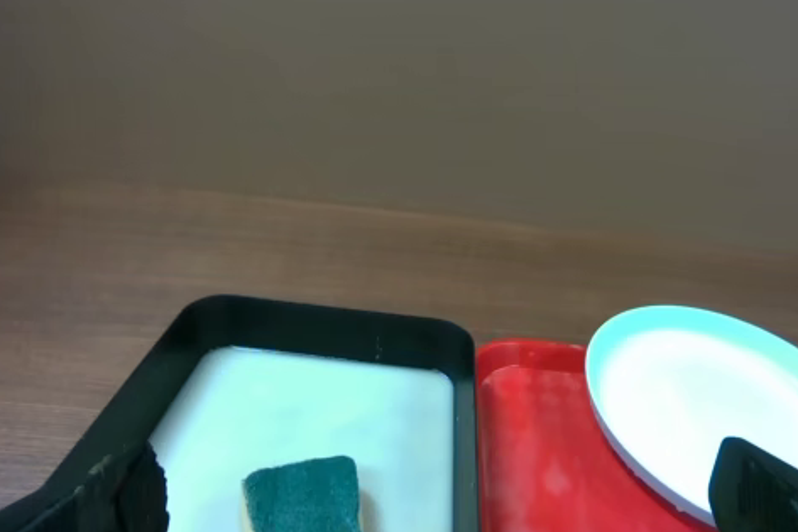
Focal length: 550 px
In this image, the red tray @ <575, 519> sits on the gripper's right.
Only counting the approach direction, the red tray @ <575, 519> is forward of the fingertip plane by 13.1 cm.
